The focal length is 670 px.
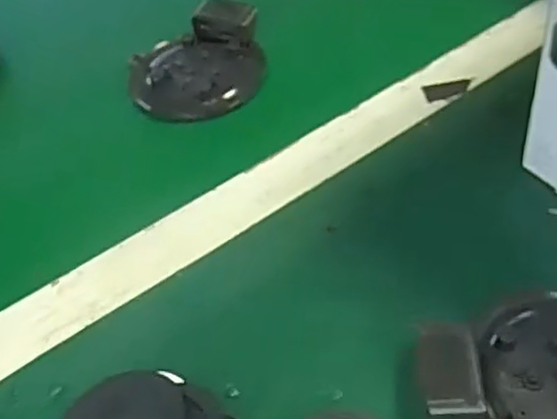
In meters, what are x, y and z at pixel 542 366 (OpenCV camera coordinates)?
(0.112, 0.067, 0.277)

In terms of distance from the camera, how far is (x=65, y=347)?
0.324m

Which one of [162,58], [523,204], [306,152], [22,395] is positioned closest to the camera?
[22,395]

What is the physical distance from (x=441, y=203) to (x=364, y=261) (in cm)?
5.5

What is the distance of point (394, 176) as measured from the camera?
0.366m

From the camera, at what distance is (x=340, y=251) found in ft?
1.126

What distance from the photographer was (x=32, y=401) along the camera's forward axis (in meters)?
0.309

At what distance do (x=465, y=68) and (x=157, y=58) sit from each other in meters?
0.208

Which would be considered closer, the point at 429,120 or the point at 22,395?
the point at 22,395

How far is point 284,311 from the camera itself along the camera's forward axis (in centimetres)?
32.8

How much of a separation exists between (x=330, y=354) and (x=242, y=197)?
0.103 m

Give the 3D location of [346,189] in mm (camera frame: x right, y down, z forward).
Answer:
(38, -11, 363)

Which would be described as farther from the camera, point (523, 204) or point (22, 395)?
point (523, 204)

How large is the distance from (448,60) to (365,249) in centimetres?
15.5

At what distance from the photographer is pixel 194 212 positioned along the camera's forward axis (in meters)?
0.366

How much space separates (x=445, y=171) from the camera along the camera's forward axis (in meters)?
0.365

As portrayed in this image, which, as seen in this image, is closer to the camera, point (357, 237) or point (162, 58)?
point (357, 237)

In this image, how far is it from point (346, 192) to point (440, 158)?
57mm

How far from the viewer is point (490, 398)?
0.275 metres

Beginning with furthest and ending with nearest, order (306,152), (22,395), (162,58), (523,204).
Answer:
(162,58) > (306,152) > (523,204) > (22,395)

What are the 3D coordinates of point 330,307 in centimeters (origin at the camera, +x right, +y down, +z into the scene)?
(2.6, 4.8, 32.8)

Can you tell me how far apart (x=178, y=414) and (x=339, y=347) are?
8.5cm

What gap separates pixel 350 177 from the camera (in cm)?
37.0
